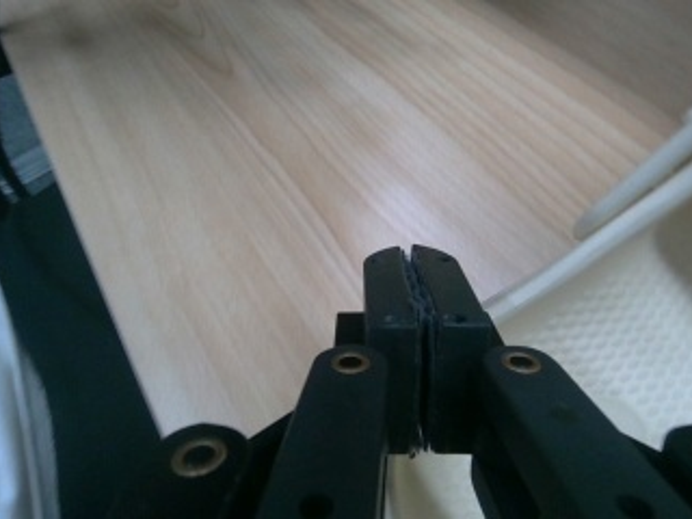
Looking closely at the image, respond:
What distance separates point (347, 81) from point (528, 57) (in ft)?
0.29

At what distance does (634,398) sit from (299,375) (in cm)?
10.8

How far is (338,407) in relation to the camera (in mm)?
62

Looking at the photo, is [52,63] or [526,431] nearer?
[526,431]

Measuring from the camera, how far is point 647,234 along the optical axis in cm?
16.4

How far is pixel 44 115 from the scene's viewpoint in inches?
10.24

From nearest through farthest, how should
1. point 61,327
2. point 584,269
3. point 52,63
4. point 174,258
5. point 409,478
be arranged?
point 409,478 < point 584,269 < point 174,258 < point 61,327 < point 52,63

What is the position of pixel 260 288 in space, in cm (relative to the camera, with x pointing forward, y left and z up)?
(18.3, 3.3, -1.1)

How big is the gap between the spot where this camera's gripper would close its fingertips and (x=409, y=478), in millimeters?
66

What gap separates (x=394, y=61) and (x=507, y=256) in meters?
0.12

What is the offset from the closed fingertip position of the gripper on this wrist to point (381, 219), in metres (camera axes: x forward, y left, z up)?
(0.076, -0.001, 0.022)

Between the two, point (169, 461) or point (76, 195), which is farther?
point (76, 195)

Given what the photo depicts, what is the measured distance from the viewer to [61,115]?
257mm

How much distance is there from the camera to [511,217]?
0.586 ft

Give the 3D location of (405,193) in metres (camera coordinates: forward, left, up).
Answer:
(0.192, -0.025, 0.027)

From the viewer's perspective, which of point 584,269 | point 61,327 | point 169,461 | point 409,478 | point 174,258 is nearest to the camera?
point 169,461

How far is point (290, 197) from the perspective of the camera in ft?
0.66

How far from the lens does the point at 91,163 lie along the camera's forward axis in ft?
0.77

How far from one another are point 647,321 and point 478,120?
106 mm

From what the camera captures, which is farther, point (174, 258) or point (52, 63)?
point (52, 63)

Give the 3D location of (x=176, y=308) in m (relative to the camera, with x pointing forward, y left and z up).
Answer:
(0.186, 0.066, -0.019)

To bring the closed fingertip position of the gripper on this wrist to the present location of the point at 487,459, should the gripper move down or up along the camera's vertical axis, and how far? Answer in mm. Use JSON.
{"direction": "down", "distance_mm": 25}

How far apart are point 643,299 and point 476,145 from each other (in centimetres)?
8.8

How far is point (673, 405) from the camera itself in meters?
0.14

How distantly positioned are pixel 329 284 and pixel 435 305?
9.9 centimetres

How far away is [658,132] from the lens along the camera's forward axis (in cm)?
18.5

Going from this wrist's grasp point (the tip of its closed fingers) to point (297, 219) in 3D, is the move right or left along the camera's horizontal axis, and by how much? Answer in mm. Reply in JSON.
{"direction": "left", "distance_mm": 34}
